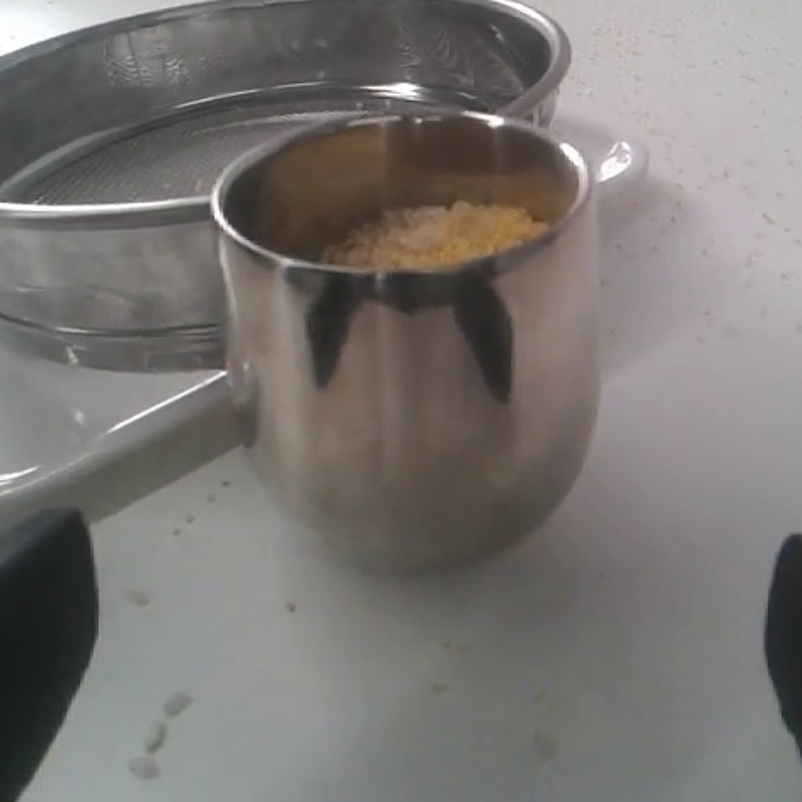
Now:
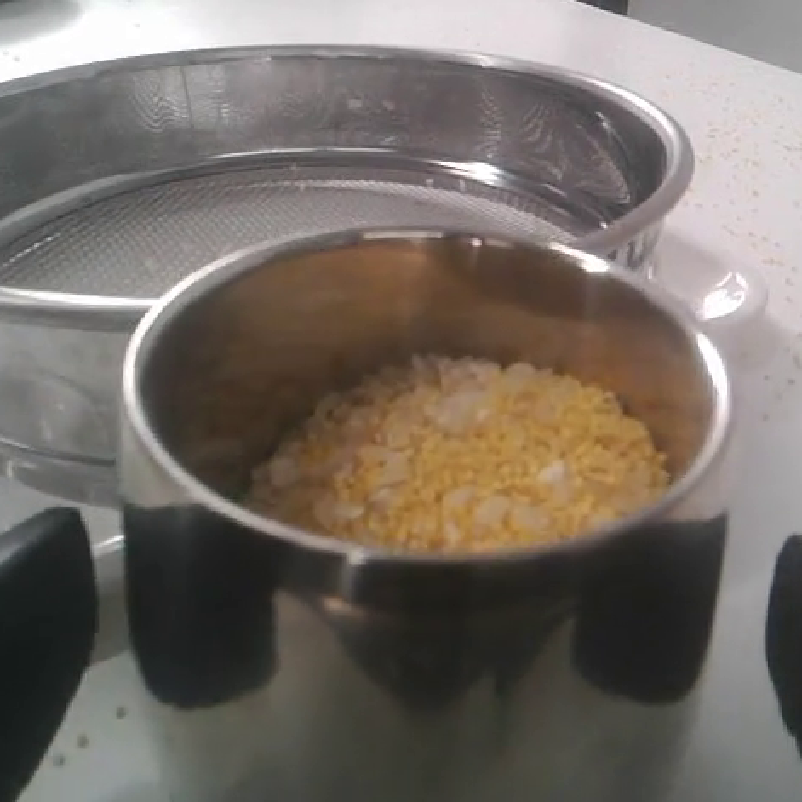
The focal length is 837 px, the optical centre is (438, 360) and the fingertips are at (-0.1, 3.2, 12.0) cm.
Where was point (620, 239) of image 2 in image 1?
[519, 112]
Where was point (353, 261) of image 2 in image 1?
[340, 143]
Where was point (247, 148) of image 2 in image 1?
[197, 97]
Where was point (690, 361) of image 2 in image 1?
[565, 168]
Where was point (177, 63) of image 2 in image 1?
[131, 28]
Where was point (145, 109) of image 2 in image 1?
[102, 74]
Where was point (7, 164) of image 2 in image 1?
[3, 133]
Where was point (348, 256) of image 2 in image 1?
[337, 140]
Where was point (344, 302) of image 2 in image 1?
[337, 174]
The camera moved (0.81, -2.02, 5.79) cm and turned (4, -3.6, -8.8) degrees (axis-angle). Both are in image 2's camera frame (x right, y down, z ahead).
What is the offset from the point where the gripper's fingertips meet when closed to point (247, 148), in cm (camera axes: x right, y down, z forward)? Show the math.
Same point in image 1: (197, 97)
Lens distortion: small
Corrected for the turn = (197, 97) rotated by (-4, 3.6, 8.8) degrees = (294, 135)
Parallax in x = 294 - 247 = 47 px
Pixels from centre = 294 - 438 = -144 px
Depth = (focal length × move right - pixels from centre × move ahead) / parallax = (837 × 0.81 - (-144) × 5.79) / 47 = (677.97 - (-833.76)) / 47 = 1511.73 / 47 = 32.2 cm
Right of the camera = (x - centre x) × depth / focal length = (247 - 438) × 32.2 / 837 = -7.3 cm
Down from the camera = (y - centre y) × depth / focal length = (148 - 360) × 32.2 / 837 = -8.2 cm
From the fingertips = (right, down, depth) - fingertips = (-7.3, -8.2, 32.2) - (-0.1, 3.2, 12.0) = (-7.2, -11.4, 20.2) cm
Would closing now pinch that exact spot? no
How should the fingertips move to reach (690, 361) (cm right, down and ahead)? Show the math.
Same point in image 1: (565, 168)
Lens distortion: small
Corrected for the turn = (565, 168) rotated by (-4, 3.6, 8.8) degrees = (641, 252)
Parallax in y = 252 - 361 = -109 px
Pixels from centre = 252 - 360 = -108 px
Depth = (focal length × move down - pixels from centre × move ahead) / parallax = (837 × (-2.02) - (-108) × 5.79) / (-109) = (-1690.74 - (-625.32)) / (-109) = -1065.42 / (-109) = 9.8 cm
Right of the camera = (x - centre x) × depth / focal length = (690 - 438) × 9.8 / 837 = 3.0 cm
Down from the camera = (y - centre y) × depth / focal length = (361 - 360) × 9.8 / 837 = 0.0 cm
From the fingertips = (right, down, depth) - fingertips = (3.0, 0.0, 9.8) - (-0.1, 3.2, 12.0) = (3.1, -3.2, -2.2) cm
Would closing now pinch that exact spot? no
